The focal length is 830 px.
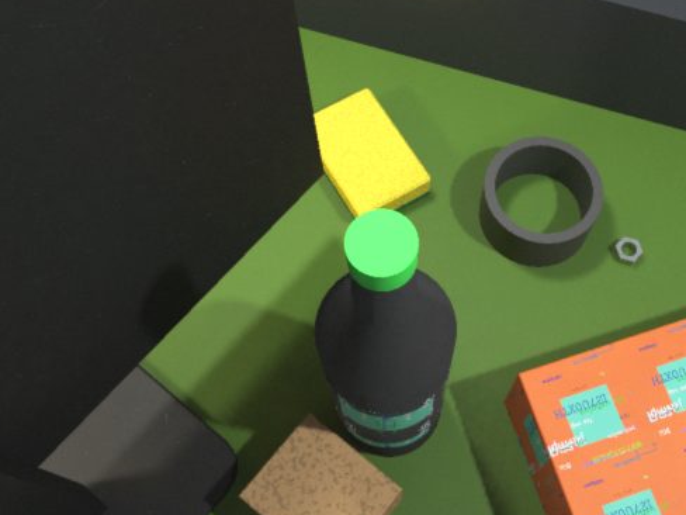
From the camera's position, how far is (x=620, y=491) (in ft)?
1.633

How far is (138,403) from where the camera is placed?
618 millimetres

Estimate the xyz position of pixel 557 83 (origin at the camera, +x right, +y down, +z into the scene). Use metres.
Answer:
(0.183, -0.149, 0.690)

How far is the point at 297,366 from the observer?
2.067 feet

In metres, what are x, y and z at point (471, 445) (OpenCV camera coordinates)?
(0.093, 0.136, 0.599)

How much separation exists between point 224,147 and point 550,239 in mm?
265

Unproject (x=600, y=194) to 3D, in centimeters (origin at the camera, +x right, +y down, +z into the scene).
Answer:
(19.7, -4.8, 61.5)

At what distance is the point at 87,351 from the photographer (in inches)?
19.19

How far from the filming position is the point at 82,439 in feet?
2.003

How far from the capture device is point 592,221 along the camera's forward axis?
1.992 feet

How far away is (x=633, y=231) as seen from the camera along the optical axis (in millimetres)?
654

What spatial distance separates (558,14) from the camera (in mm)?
613

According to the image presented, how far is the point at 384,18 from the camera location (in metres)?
0.695

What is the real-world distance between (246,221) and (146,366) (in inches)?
6.39
